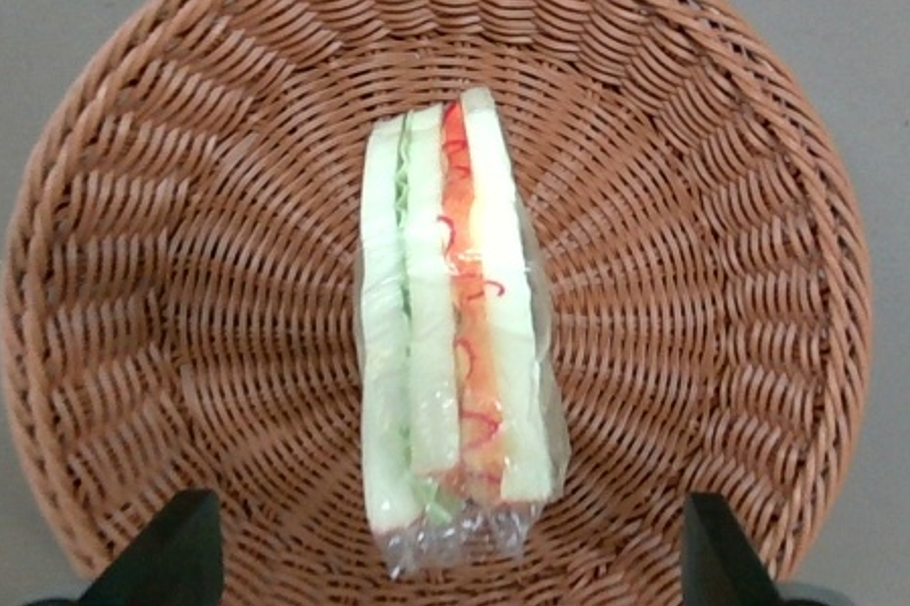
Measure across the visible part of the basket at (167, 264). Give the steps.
Actual span ≈ 29.0 cm
Opposite edges: (1, 311), (870, 311)
Span in the image = 870 - 1 = 869 px
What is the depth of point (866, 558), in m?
0.334
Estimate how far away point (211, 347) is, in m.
0.303
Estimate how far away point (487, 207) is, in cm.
24.0
